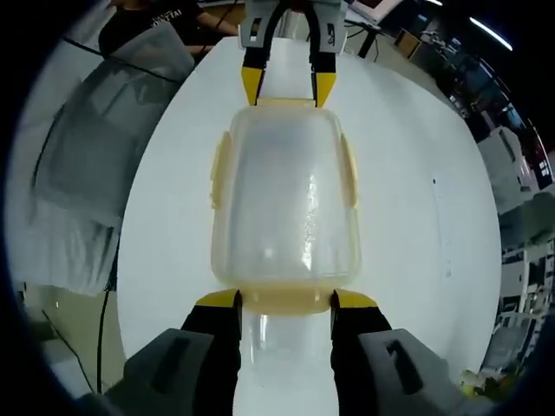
Q: So how far is the end latch at <286, 299> from the spot at <395, 305> in inches? Digits only.
A: 8.9
Q: For this image, determine the depth of the end latch at <286, 299>. (Unit: inches) Digits only.
A: 4.6
Q: Depth estimate for the spot at <148, 199>, please. (Unit: inches) Digits only.
A: 8.7
Q: Depth of the spot at <186, 301> from the viewer in inches? Digits only.
A: 7.6
Q: Estimate depth: the spot at <399, 270>. (Unit: inches) Digits only.
A: 9.6
